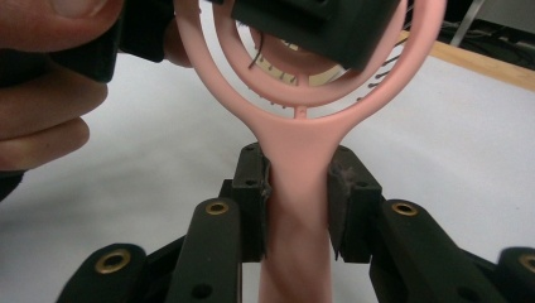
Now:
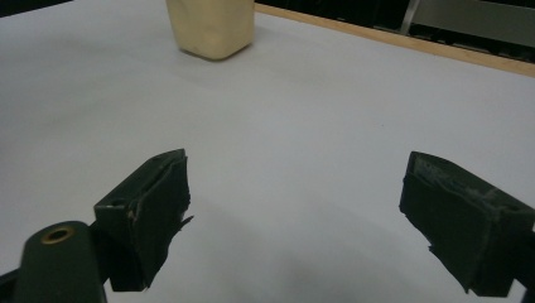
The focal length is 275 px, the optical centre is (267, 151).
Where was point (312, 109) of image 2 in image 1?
[426, 175]
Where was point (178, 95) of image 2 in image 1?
hidden
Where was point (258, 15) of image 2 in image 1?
hidden
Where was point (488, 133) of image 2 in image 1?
out of view
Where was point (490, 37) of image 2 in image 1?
out of view
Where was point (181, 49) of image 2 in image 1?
hidden
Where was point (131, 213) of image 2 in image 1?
on the gripper
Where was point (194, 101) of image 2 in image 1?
hidden
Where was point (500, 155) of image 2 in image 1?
out of view
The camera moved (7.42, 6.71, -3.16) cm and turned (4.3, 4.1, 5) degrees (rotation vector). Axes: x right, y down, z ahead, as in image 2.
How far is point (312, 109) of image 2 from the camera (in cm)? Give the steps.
Match in image 1: (426, 175)
Lens distortion: small
Without the rotation = (426, 175) rotated by (-4.3, -4.1, -5) degrees = (404, 182)
Parallax in x = 404 − 312 = 92 px
Pixels from centre = 404 − 267 = 137 px
Depth = (focal length × move right − pixels from centre × move ahead) / parallax = (275 × 7.42 − 137 × (-3.16)) / 92 = (2040.5 − (-432.92)) / 92 = 2473.42 / 92 = 26.9 cm
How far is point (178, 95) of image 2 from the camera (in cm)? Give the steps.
Match in image 1: hidden, so can't triangulate
Depth ≈ 28.1 cm
